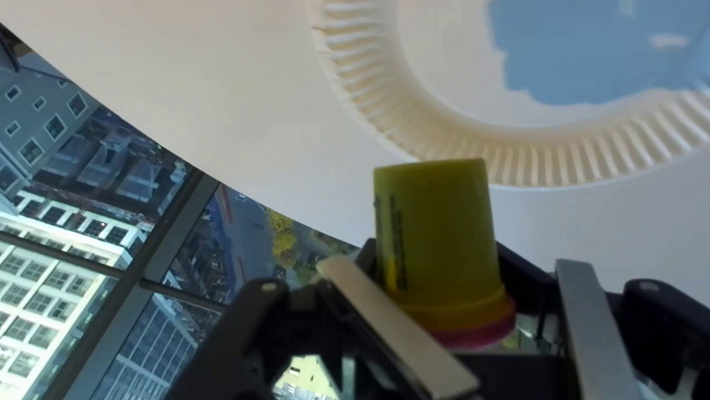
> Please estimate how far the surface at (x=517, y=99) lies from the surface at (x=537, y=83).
0.015 m
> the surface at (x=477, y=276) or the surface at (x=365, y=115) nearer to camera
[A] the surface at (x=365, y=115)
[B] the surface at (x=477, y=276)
[B] the surface at (x=477, y=276)
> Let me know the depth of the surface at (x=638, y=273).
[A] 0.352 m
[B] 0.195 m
[A] 0.352 m
